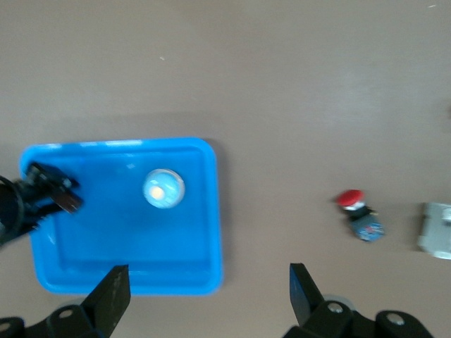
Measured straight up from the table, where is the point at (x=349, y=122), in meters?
0.000 m.
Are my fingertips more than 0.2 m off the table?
Yes.
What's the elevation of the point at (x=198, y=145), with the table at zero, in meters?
0.031 m.
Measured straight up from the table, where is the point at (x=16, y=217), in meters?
0.130 m.
